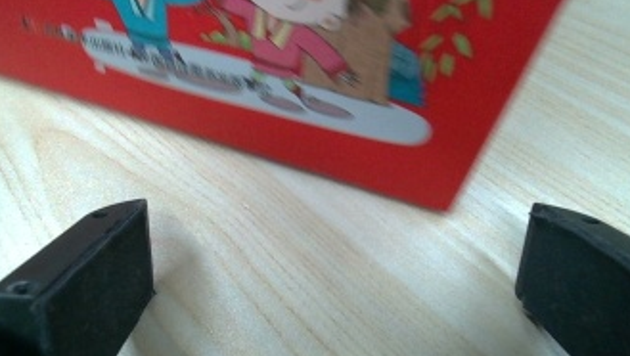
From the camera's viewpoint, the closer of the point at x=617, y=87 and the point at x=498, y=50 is the point at x=498, y=50.
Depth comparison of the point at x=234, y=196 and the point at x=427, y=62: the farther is the point at x=234, y=196.
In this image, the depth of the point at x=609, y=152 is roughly 12.2 centimetres.
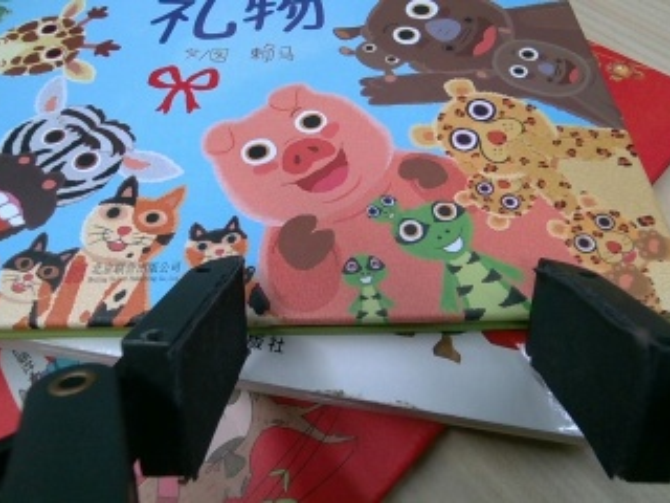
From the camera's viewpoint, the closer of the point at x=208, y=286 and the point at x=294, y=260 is the point at x=208, y=286.
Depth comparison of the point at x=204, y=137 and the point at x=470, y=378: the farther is the point at x=204, y=137.
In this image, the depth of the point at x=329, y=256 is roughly 9.9 centimetres.
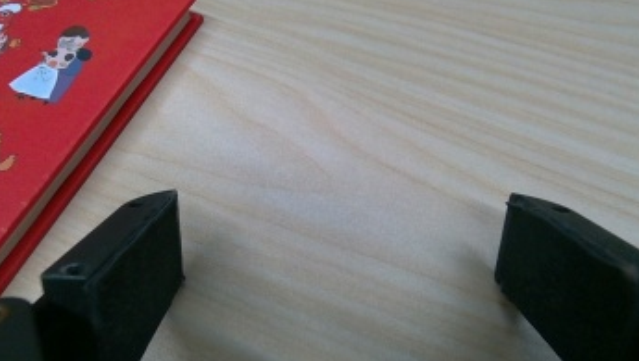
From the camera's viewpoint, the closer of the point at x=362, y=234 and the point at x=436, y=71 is the point at x=362, y=234.
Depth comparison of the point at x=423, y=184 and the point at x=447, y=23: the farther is the point at x=447, y=23.
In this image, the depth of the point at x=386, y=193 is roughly 11.4 centimetres.
